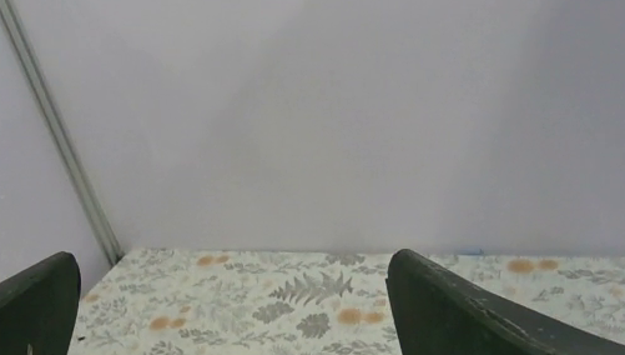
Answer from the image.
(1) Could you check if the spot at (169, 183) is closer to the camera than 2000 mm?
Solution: yes
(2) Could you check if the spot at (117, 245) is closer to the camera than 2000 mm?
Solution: yes
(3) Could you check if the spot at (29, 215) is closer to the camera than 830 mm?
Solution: no
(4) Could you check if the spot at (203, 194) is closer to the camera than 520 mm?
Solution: no
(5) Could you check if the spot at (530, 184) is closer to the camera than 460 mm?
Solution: no
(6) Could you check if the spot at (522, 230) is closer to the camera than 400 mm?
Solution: no
